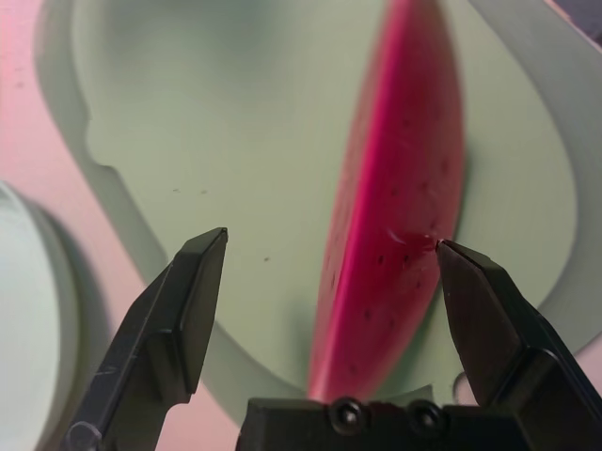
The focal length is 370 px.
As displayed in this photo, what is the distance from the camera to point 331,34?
175 millimetres

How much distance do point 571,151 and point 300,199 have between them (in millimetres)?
108

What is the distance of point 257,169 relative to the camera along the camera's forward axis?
0.608 feet

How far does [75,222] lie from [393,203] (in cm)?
20.7

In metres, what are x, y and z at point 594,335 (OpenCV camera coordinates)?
(0.105, 0.039, 0.133)

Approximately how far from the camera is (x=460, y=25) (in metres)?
0.15

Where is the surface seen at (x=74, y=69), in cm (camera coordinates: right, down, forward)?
(-14.5, -10.1, 23.6)

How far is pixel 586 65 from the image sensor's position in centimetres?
13.5

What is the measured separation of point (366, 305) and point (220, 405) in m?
0.12

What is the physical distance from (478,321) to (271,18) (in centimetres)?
17.1

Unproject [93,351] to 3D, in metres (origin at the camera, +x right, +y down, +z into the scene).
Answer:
(-0.123, 0.074, 0.219)

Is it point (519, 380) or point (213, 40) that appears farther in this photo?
point (213, 40)

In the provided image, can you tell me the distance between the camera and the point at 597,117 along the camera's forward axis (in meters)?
0.13

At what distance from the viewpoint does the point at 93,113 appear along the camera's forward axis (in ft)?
0.75

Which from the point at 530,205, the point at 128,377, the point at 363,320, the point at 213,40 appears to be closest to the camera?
the point at 128,377

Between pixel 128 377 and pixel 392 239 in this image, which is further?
pixel 392 239

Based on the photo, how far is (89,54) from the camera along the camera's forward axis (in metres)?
0.23

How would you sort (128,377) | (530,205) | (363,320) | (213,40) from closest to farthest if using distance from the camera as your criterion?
(128,377) → (363,320) → (530,205) → (213,40)

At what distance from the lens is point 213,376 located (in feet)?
0.62

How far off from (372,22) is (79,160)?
0.19m

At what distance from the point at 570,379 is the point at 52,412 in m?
0.23

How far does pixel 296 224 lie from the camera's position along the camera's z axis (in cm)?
17.5

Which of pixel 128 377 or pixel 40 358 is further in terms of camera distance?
pixel 40 358
